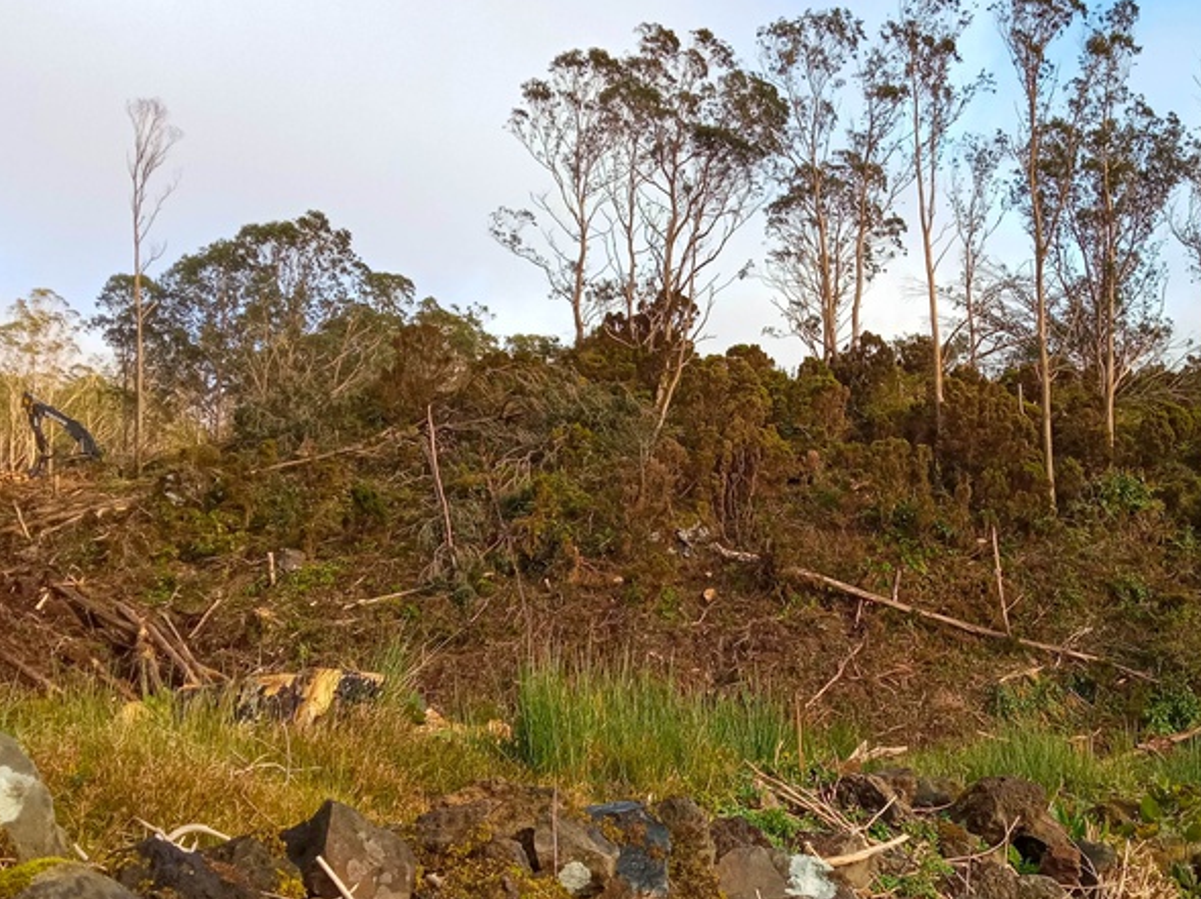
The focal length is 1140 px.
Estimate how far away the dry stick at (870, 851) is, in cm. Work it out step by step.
Opposite edges: (823, 864), (909, 837)
Physical size ~ 28.5 cm
Size in pixels = sqrt((909 - 823)**2 + (864 - 837)**2) = 90 px
Depth = focal length * physical size / size in pixels = 1140 * 28.5 / 90 = 361.0 cm
